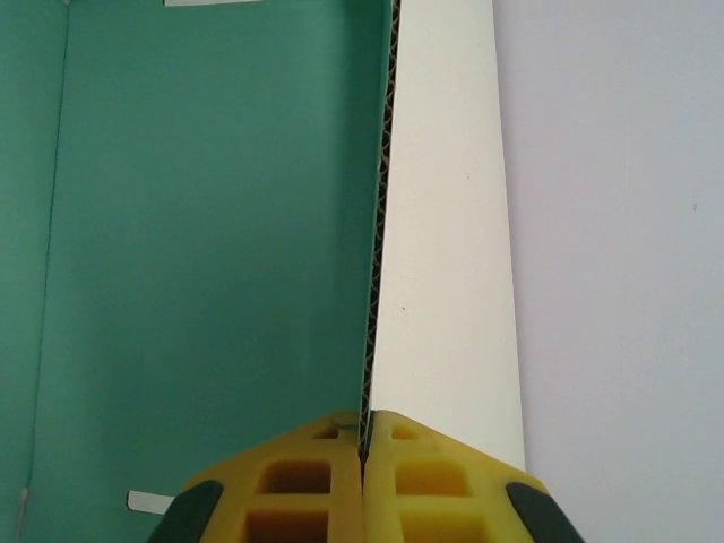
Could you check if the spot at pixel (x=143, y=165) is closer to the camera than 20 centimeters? Yes
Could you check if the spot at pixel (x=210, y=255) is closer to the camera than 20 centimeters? Yes
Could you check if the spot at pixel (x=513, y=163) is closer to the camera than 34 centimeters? No
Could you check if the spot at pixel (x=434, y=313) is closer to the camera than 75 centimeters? Yes
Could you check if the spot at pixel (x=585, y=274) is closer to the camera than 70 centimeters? Yes
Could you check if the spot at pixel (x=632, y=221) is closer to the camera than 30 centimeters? No
